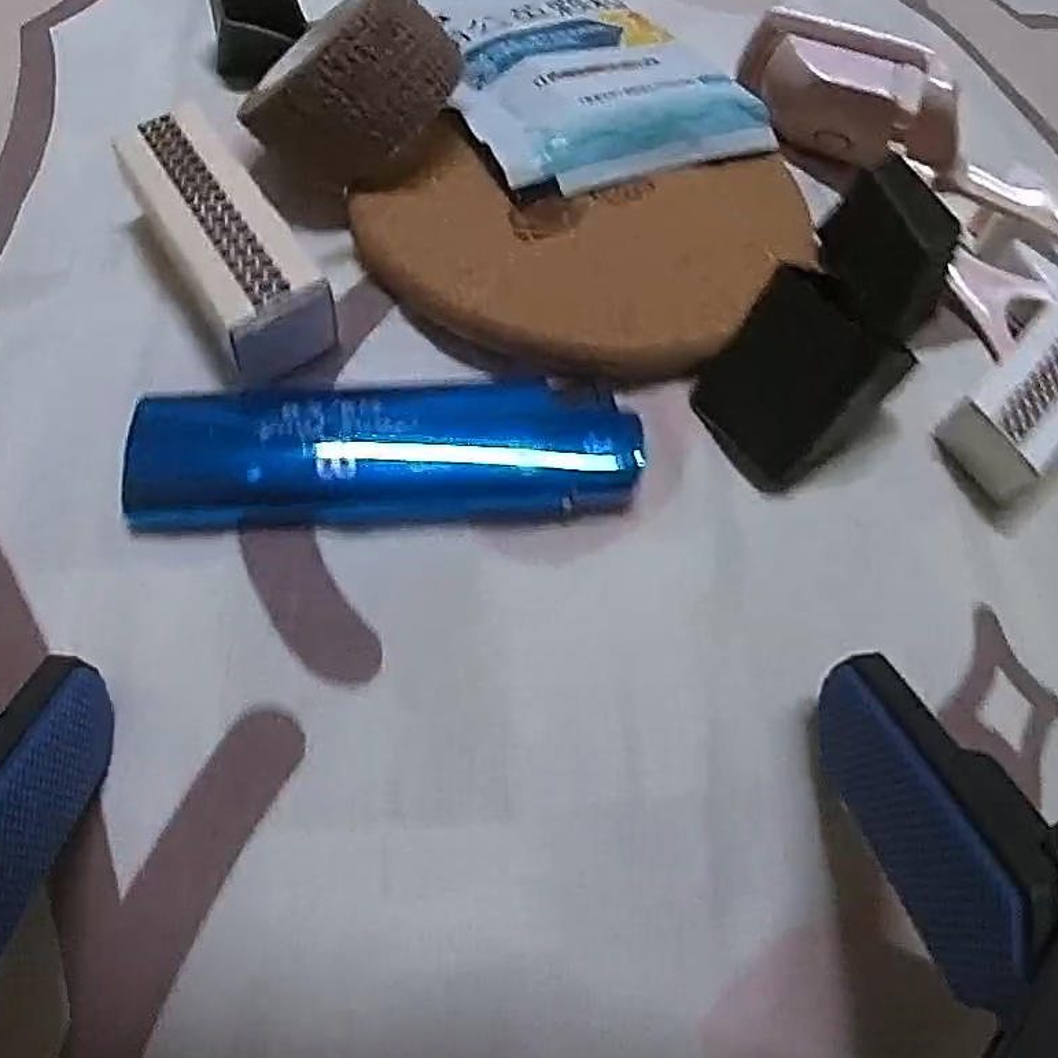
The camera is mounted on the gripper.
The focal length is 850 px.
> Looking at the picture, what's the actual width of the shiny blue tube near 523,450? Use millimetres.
approximately 21 millimeters
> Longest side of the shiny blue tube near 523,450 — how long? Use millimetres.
approximately 80 millimeters
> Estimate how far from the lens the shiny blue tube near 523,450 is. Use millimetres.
approximately 126 millimeters
